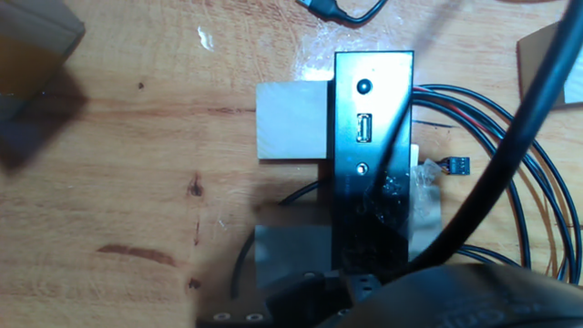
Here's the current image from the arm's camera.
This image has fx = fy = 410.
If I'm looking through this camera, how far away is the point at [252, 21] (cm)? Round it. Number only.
30
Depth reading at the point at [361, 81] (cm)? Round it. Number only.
22
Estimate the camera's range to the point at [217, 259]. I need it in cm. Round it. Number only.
32
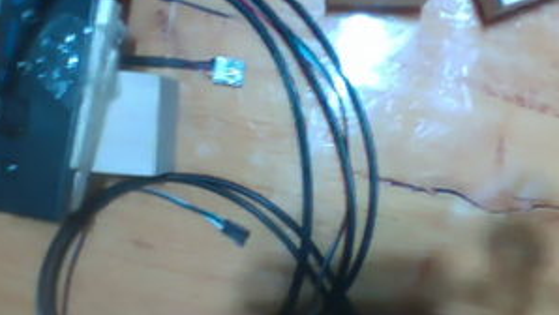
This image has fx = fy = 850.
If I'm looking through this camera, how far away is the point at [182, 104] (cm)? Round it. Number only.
44
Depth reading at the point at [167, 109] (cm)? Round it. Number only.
41
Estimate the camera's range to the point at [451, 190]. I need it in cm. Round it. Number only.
43
